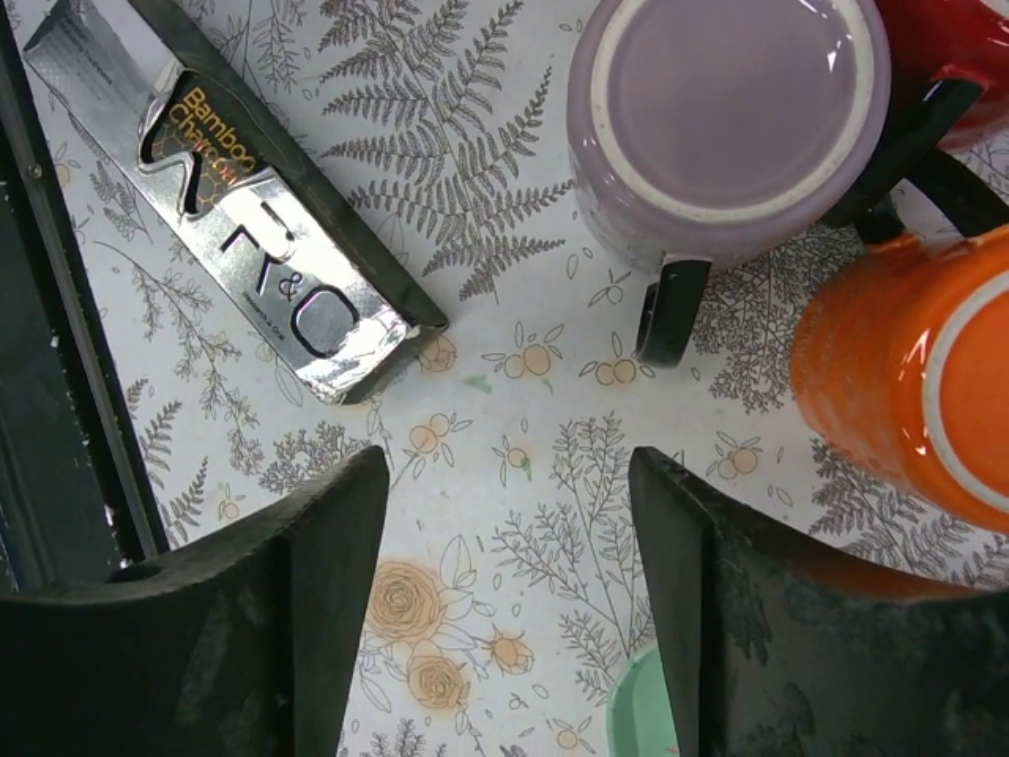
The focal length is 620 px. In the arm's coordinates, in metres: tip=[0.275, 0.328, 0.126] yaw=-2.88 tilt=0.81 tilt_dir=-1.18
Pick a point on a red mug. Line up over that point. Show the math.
Red mug: pixel (940, 38)
Going straight down, the gripper lands at: (543, 413)
Gap right in the picture: about 0.108 m
Gap up in the picture: about 0.106 m
Picture right, in the arm's axes = (cos(yaw), sin(yaw)) = (cos(-2.88), sin(-2.88)) = (-0.966, -0.259)
Picture up, in the arm's axes = (-sin(yaw), cos(yaw)) = (0.259, -0.966)
Move = gap right * picture right + gap up * picture up = 0.108 * (-0.966, -0.259) + 0.106 * (0.259, -0.966) = (-0.077, -0.130) m
Target = tip + move = (0.275, 0.328) + (-0.077, -0.130) = (0.198, 0.198) m
Length of the move = sqrt((-0.077)^2 + (-0.130)^2) = 0.151 m
Lined up already (within 0.02 m)? 0.151 >= 0.02, so no
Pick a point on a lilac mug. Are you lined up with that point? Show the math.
Lilac mug: pixel (727, 119)
Going straight down, the gripper lands at: (543, 413)
Gap right in the picture: about 0.056 m
Gap up in the picture: about 0.088 m
Picture right, in the arm's axes = (cos(yaw), sin(yaw)) = (cos(-2.88), sin(-2.88)) = (-0.966, -0.259)
Picture up, in the arm's axes = (-sin(yaw), cos(yaw)) = (0.259, -0.966)
Move = gap right * picture right + gap up * picture up = 0.056 * (-0.966, -0.259) + 0.088 * (0.259, -0.966) = (-0.031, -0.100) m
Target = tip + move = (0.275, 0.328) + (-0.031, -0.100) = (0.244, 0.228) m
Length of the move = sqrt((-0.031)^2 + (-0.100)^2) = 0.105 m
Lined up (within 0.02 m)? 0.105 >= 0.02, so no
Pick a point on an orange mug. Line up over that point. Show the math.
Orange mug: pixel (899, 354)
Going straight down, the gripper lands at: (543, 413)
Gap right in the picture: about 0.102 m
Gap up in the picture: about 0.025 m
Picture right, in the arm's axes = (cos(yaw), sin(yaw)) = (cos(-2.88), sin(-2.88)) = (-0.966, -0.259)
Picture up, in the arm's axes = (-sin(yaw), cos(yaw)) = (0.259, -0.966)
Move = gap right * picture right + gap up * picture up = 0.102 * (-0.966, -0.259) + 0.025 * (0.259, -0.966) = (-0.092, -0.051) m
Target = tip + move = (0.275, 0.328) + (-0.092, -0.051) = (0.183, 0.277) m
Length of the move = sqrt((-0.092)^2 + (-0.051)^2) = 0.105 m
Lined up already (within 0.02 m)? 0.105 >= 0.02, so no
